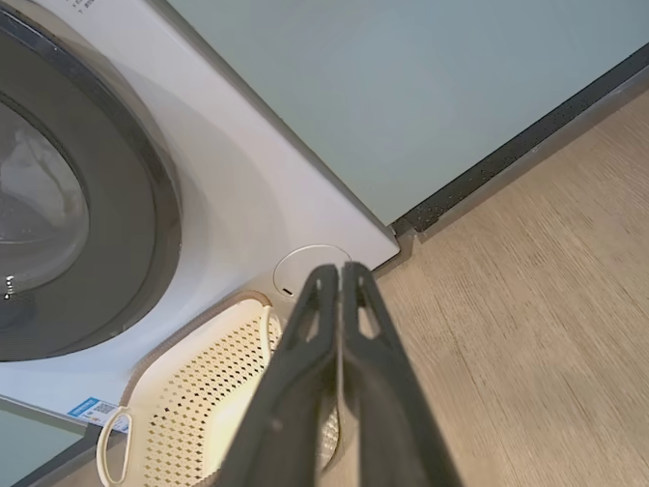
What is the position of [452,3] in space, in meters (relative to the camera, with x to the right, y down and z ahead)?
(0.120, -0.226, 0.426)

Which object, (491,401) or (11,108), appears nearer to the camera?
(11,108)

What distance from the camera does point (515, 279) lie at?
54.8 centimetres

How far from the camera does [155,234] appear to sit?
0.501 meters

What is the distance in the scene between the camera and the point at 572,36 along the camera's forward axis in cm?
47.2

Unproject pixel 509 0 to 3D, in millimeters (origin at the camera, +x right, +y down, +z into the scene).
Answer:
(179, -236, 435)

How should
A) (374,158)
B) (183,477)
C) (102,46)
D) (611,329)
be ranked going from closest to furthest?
(102,46), (611,329), (374,158), (183,477)

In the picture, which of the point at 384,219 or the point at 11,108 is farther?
the point at 384,219

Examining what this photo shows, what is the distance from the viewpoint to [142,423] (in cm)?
66.7

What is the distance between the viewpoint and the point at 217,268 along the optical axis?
0.603 meters

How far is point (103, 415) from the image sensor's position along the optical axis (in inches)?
30.81

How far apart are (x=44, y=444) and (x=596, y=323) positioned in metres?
0.858

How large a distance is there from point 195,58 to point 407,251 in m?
0.382

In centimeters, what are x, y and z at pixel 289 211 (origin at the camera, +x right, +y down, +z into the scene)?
(-4.2, -3.9, 56.0)

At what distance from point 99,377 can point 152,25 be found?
1.743ft

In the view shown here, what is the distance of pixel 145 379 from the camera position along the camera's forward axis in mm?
685

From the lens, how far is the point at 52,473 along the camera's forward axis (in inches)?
37.55

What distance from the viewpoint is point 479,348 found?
531 millimetres

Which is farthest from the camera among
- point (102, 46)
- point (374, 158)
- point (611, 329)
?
point (374, 158)

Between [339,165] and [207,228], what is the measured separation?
17.1cm

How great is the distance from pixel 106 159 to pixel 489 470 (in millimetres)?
468

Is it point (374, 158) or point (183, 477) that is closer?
point (374, 158)
